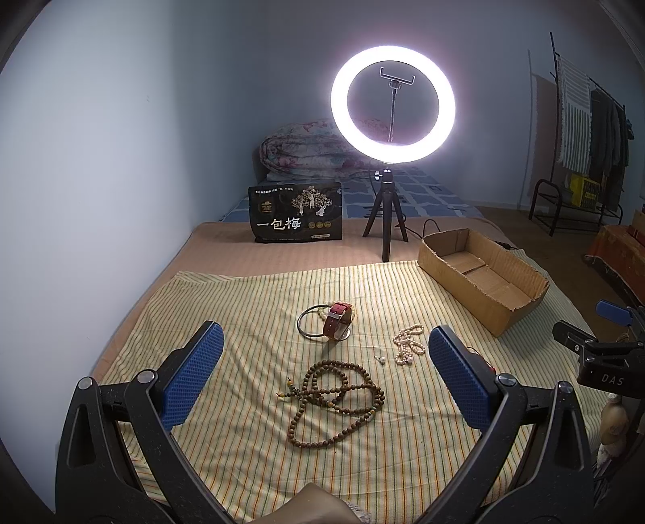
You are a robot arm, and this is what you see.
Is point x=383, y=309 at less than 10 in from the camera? no
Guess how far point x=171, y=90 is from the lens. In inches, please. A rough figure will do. 19
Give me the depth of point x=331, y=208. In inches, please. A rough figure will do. 24
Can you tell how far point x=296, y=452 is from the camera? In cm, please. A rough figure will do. 21
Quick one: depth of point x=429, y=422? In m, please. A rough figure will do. 0.23
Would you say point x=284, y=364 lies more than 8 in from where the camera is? yes
